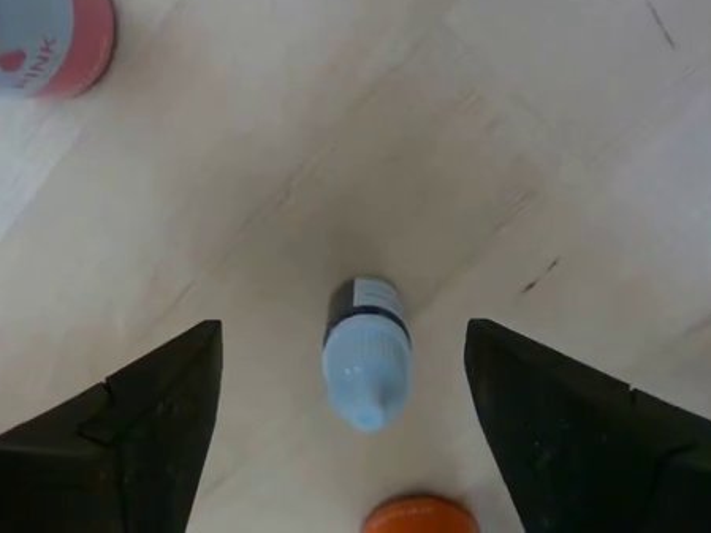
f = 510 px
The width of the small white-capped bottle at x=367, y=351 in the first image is two centimetres.
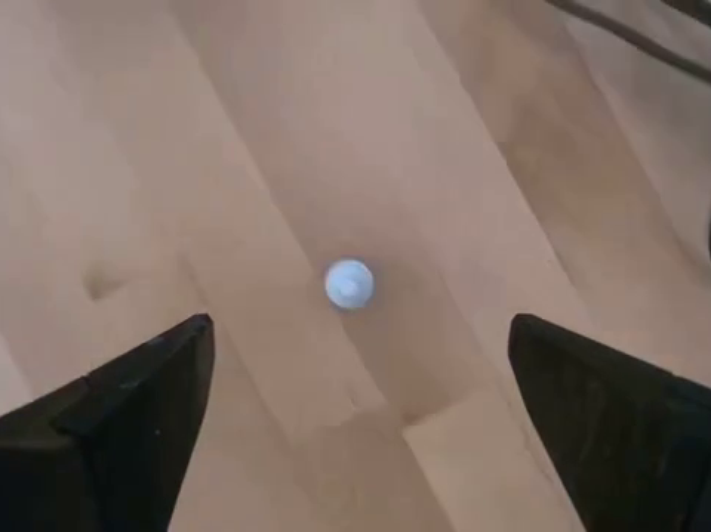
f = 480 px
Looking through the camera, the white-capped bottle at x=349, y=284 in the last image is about eighteen centimetres away.
